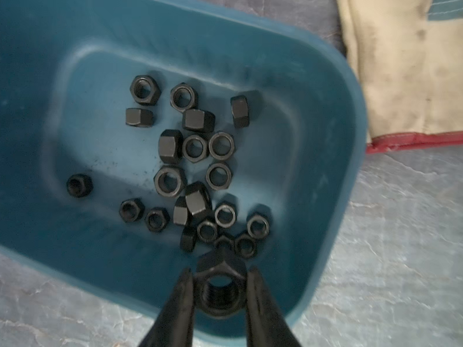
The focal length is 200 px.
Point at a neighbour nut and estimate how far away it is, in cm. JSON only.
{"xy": [199, 120], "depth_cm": 14.3}
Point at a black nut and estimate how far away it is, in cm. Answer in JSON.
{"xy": [78, 183], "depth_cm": 17.5}
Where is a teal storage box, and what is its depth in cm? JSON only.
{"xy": [47, 58], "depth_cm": 15.9}
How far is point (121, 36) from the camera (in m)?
0.153
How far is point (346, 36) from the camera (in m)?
0.146
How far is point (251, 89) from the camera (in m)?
0.158
